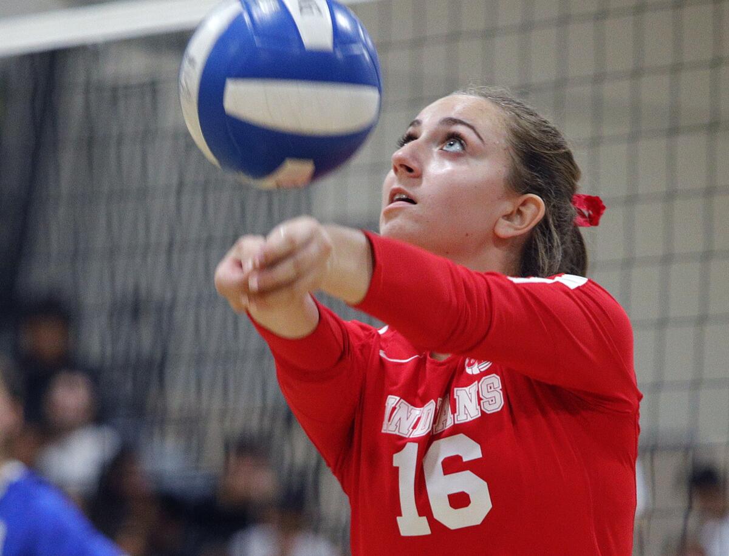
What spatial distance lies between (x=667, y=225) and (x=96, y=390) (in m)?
3.48

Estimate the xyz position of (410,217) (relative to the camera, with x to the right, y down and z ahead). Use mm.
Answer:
(83, -108, 3832)

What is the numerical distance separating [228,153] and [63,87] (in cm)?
900

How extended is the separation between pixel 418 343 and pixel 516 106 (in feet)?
4.55

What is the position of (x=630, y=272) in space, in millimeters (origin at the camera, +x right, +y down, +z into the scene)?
(1600, -35, 12883)

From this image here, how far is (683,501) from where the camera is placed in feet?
38.8

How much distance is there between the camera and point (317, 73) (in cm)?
331

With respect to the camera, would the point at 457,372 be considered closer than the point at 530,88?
Yes

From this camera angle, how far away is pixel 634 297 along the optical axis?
1283 cm

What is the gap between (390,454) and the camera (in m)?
3.74

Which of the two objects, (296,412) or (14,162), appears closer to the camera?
(296,412)

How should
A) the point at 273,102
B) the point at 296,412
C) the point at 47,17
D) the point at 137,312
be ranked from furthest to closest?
the point at 137,312, the point at 47,17, the point at 296,412, the point at 273,102

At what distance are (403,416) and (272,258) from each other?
1257 millimetres

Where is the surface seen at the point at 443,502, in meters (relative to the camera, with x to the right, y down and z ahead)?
(0.13, 0.37, 3.56)

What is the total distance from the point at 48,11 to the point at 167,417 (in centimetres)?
240

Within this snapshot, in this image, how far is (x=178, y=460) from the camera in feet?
37.4

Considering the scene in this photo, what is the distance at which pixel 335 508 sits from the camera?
39.7 feet

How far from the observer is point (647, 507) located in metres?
11.1

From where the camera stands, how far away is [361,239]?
2822mm

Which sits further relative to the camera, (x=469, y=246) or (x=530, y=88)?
(x=530, y=88)

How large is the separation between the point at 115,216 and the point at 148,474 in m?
3.14

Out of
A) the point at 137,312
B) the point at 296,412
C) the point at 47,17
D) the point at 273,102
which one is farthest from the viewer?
the point at 137,312

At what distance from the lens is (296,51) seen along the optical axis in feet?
10.8
